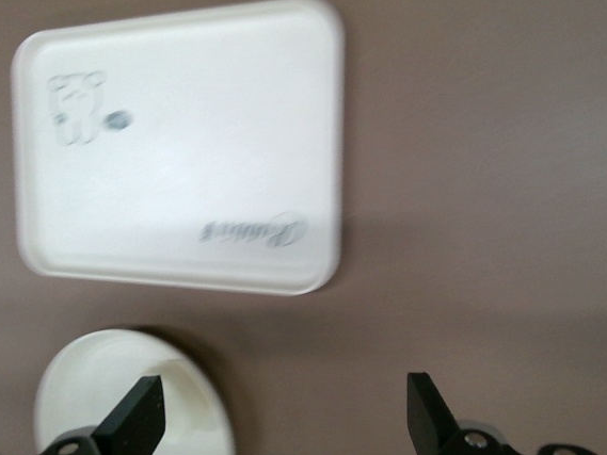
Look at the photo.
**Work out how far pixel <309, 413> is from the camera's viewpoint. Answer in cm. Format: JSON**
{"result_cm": 33.0}

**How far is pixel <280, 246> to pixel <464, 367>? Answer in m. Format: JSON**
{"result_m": 0.163}

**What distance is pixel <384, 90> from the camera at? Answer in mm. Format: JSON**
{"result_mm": 300}

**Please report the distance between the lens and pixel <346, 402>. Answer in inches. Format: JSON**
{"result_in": 12.6}

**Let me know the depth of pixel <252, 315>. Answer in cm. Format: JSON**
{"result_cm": 34.1}

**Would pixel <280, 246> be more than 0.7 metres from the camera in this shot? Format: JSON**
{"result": false}

